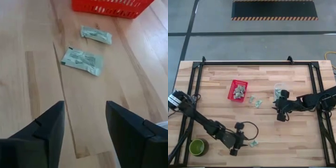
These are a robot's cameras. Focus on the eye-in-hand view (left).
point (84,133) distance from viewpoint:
186 mm
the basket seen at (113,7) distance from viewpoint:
267 mm
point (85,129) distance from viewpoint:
189 mm
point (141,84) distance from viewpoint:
237 mm
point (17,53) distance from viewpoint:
213 mm
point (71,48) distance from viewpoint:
234 mm
